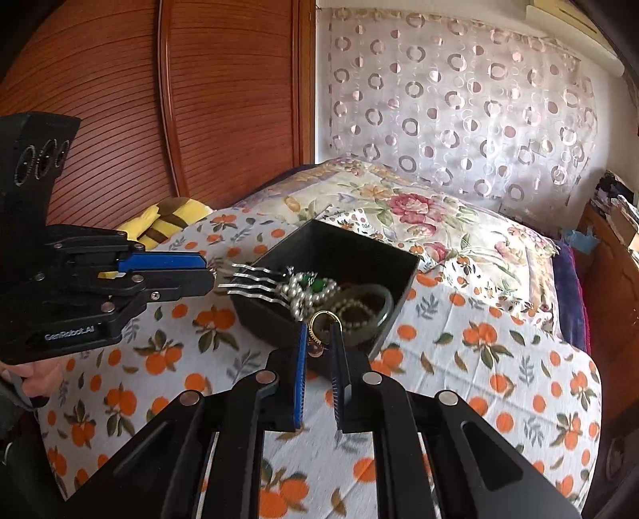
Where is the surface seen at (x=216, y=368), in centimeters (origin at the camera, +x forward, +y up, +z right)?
(19.6, -8.9, -9.2)

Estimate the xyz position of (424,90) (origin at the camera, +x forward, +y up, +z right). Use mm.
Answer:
(1365, 1360, 804)

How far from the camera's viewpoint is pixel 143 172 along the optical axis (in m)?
0.649

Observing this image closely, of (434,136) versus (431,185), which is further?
(431,185)

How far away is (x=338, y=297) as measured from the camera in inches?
8.98

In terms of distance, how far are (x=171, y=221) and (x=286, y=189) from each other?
1.747 feet

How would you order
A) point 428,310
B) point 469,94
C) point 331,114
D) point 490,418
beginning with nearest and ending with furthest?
point 490,418 → point 428,310 → point 469,94 → point 331,114

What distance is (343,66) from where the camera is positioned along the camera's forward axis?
1560 millimetres

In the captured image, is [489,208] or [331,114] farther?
[331,114]

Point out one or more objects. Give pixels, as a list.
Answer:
- gold ring [322, 325]

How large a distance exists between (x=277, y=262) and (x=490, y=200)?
6.590ft

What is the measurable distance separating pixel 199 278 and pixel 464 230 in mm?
1025

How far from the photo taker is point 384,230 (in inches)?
34.47

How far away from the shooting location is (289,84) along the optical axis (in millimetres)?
977

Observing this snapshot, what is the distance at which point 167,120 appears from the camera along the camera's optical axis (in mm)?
604

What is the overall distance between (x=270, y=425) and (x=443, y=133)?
2.051 m

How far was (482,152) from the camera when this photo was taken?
1397mm

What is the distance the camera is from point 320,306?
226 millimetres
